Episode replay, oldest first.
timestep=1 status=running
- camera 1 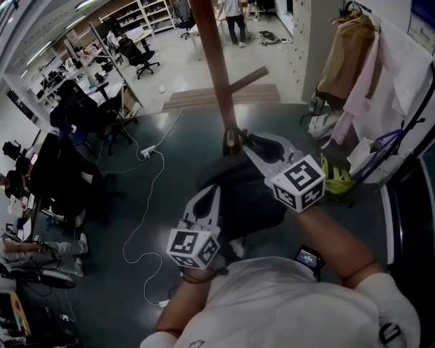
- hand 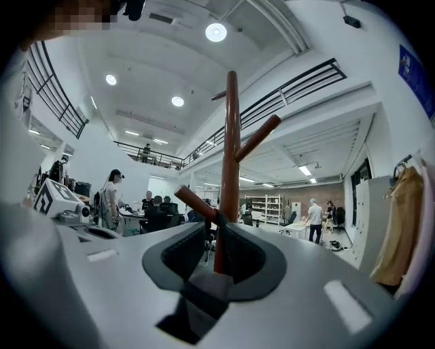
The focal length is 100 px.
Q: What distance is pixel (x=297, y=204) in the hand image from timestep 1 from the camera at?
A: 4.76 m.
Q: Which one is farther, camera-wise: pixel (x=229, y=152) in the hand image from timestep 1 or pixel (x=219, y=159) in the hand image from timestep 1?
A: Pixel (x=219, y=159) in the hand image from timestep 1.
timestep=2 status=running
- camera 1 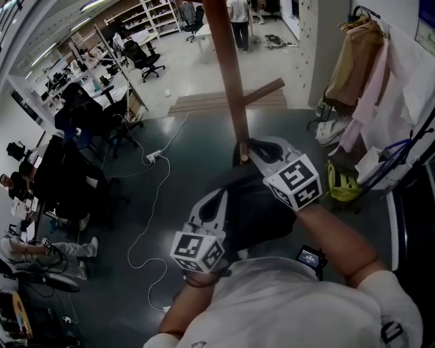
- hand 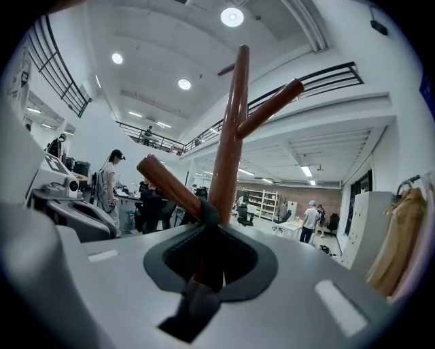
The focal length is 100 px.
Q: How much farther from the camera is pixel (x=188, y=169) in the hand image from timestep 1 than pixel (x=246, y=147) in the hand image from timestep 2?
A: 2.75 m.
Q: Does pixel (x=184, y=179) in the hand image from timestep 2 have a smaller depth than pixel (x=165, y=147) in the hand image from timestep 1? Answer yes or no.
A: Yes.
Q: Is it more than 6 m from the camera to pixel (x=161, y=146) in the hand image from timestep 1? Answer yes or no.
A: Yes.
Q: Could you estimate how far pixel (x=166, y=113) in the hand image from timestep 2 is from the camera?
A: 6.44 m.
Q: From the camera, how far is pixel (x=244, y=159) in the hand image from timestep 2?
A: 3.98 m.
